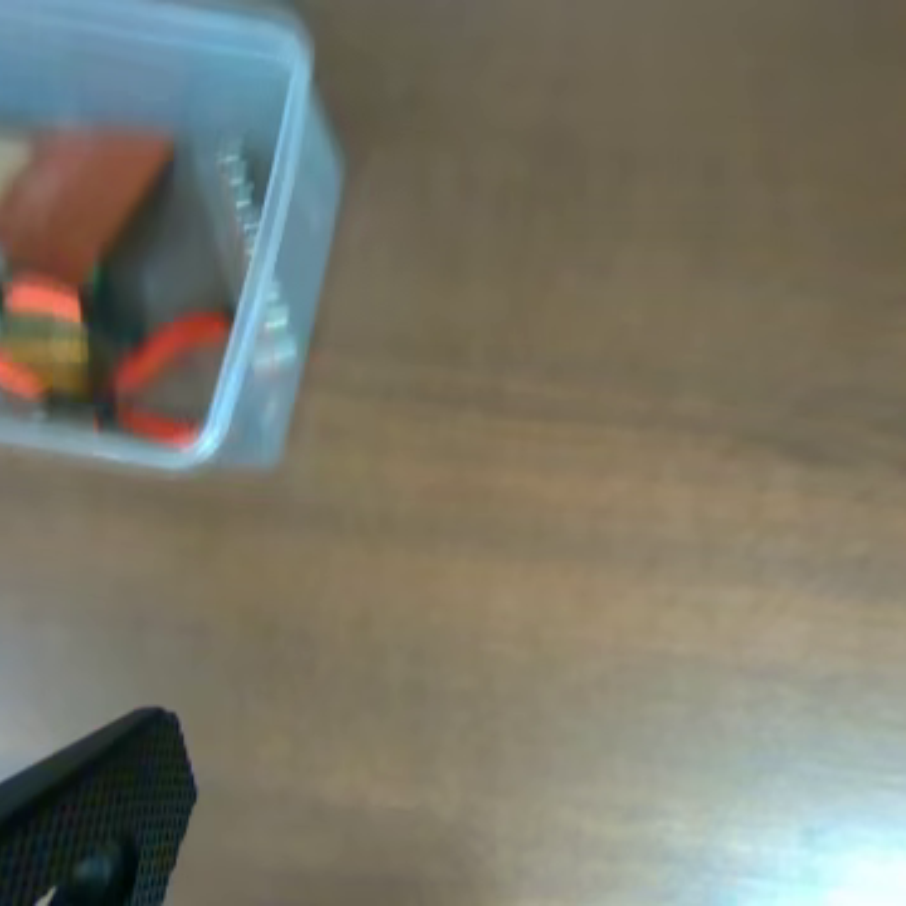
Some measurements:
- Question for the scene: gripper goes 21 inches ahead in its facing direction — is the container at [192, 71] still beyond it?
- no
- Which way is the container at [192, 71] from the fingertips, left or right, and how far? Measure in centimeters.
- 17.3 centimeters to the left
